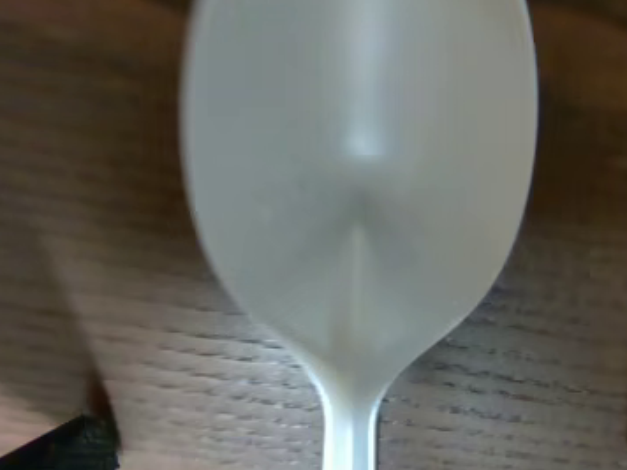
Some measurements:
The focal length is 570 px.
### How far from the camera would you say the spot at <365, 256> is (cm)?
Approx. 7.8 centimetres.

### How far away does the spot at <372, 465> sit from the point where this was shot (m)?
Approx. 0.099 metres.

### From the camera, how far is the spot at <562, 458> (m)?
Approx. 0.096 metres.

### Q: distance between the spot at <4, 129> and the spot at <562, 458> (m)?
Approx. 0.100 metres.

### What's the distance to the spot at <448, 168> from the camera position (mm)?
Approx. 72 millimetres.

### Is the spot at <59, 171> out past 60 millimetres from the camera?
Yes.

